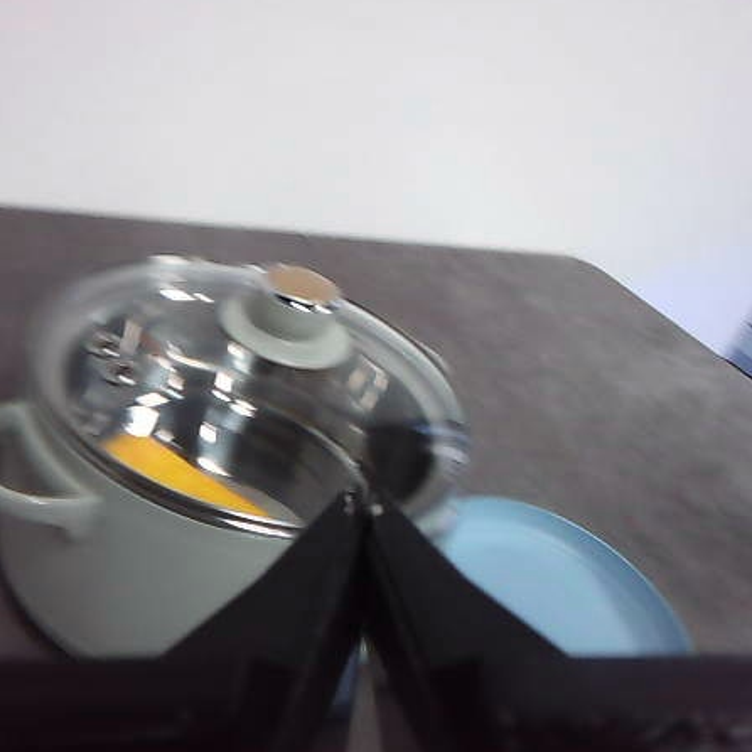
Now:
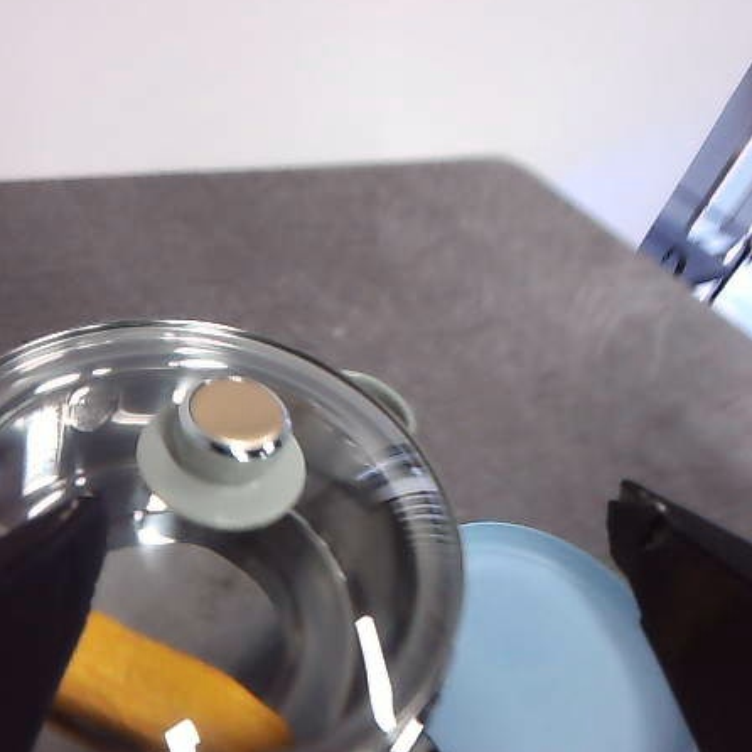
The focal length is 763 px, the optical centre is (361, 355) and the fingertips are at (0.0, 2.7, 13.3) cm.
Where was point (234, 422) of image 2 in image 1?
[298, 286]
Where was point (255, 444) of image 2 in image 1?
[310, 302]
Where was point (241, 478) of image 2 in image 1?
[298, 336]
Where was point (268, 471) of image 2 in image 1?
[318, 339]
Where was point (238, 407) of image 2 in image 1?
[302, 282]
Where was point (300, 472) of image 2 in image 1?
[343, 346]
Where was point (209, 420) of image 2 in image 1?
[281, 283]
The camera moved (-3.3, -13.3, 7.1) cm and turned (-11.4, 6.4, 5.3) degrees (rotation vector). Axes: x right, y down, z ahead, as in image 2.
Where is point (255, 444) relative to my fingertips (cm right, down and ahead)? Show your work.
In image 1: (310, 302)
Lens distortion: small
Corrected for the turn = (310, 302) rotated by (11.4, -6.4, -5.3) degrees = (208, 153)
Parallax in y = 153 − 444 = -291 px
Pixels from centre = 153 − 355 = -202 px
Depth = (focal length × move down − pixels from centre × move ahead) / parallax = (763 × (-13.3) − (-202) × 7.1) / (-291) = (-10147.9 − (-1434.2)) / (-291) = -8713.7 / (-291) = 29.9 cm
Right of the camera = (x − centre x) × depth / focal length = (255 − 361) × 29.9 / 763 = -4.2 cm
Down from the camera = (y − centre y) × depth / focal length = (444 − 355) × 29.9 / 763 = 3.5 cm
Offset = (right, down, depth) − fingertips = (-4.2, 3.5, 29.9) − (0.0, 2.7, 13.3) = (-4.2, 0.8, 16.6) cm
Between the fingers? no
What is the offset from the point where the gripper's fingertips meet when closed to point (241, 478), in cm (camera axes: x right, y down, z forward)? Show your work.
In image 1: (298, 336)
Lens distortion: small
Corrected for the turn = (298, 336) rotated by (11.4, -6.4, -5.3) degrees = (199, 190)
Parallax in y = 190 − 478 = -288 px
Pixels from centre = 190 − 355 = -165 px
Depth = (focal length × move down − pixels from centre × move ahead) / parallax = (763 × (-13.3) − (-165) × 7.1) / (-288) = (-10147.9 − (-1171.5)) / (-288) = -8976.4 / (-288) = 31.2 cm
Right of the camera = (x − centre x) × depth / focal length = (241 − 361) × 31.2 / 763 = -4.9 cm
Down from the camera = (y − centre y) × depth / focal length = (478 − 355) × 31.2 / 763 = 5.0 cm
Offset = (right, down, depth) − fingertips = (-4.9, 5.0, 31.2) − (0.0, 2.7, 13.3) = (-4.9, 2.3, 17.9) cm
Between the fingers? no
